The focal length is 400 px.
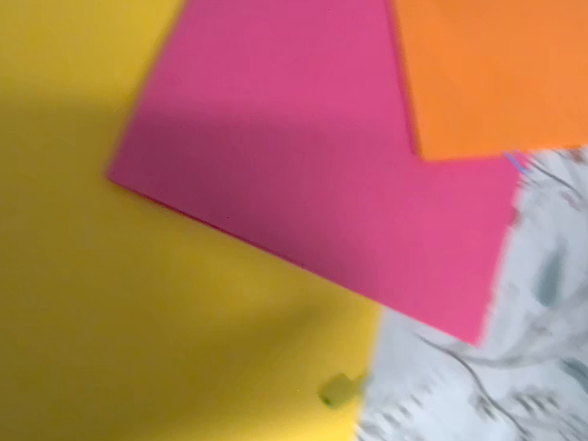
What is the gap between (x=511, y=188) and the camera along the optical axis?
172 mm

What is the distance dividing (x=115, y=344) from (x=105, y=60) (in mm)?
82

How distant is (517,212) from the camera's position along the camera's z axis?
172mm

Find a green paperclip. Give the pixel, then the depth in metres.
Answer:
(339, 390), 0.141 metres

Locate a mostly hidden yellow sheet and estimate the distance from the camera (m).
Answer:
(29,289), 0.121 m

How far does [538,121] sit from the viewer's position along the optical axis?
18.0 centimetres

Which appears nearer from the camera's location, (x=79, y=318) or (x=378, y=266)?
(x=79, y=318)

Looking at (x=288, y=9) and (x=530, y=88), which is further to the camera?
(x=530, y=88)

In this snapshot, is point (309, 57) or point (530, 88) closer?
point (309, 57)

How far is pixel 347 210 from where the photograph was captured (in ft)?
0.49

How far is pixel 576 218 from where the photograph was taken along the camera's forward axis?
0.18m

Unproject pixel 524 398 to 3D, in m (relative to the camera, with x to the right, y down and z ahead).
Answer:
(0.100, 0.072, 0.163)

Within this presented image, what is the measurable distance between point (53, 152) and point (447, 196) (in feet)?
0.45

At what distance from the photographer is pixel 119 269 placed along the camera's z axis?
0.421 feet

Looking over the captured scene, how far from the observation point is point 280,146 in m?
0.15

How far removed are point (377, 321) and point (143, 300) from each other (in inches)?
3.18

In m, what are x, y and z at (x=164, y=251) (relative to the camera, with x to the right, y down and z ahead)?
(-0.040, 0.010, 0.132)

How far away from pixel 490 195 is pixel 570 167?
5.1cm

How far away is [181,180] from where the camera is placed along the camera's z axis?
0.14 metres
